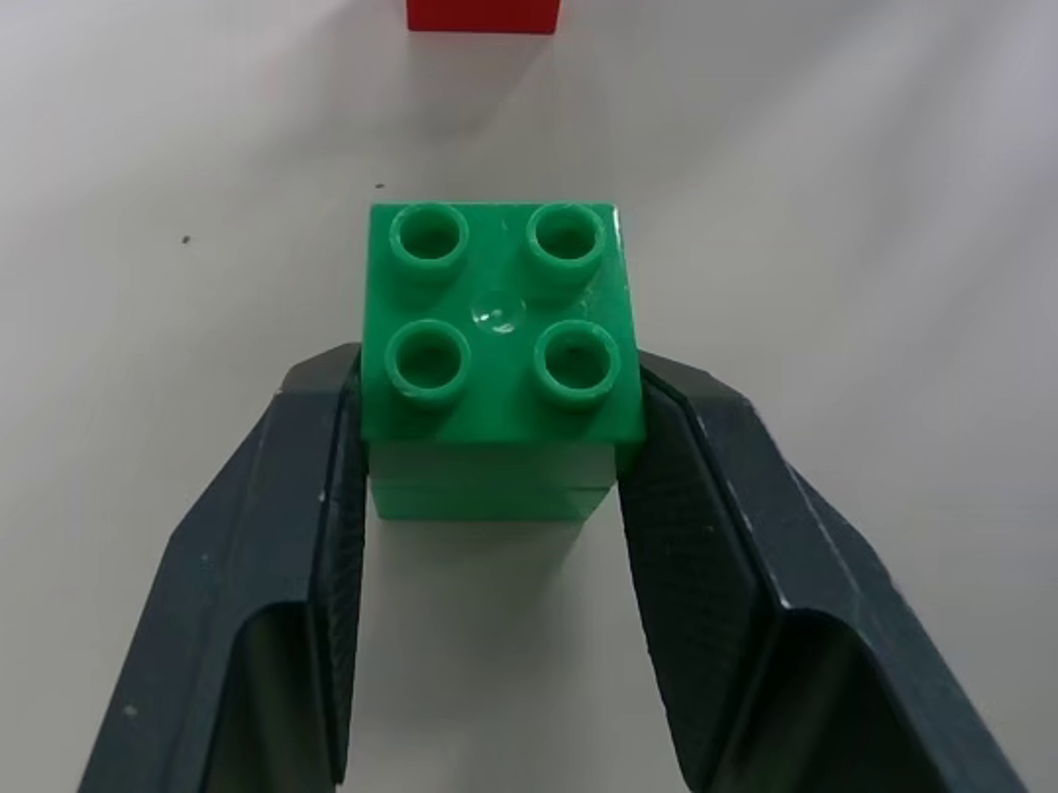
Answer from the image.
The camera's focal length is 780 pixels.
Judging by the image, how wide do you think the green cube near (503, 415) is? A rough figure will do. 0.03 m.
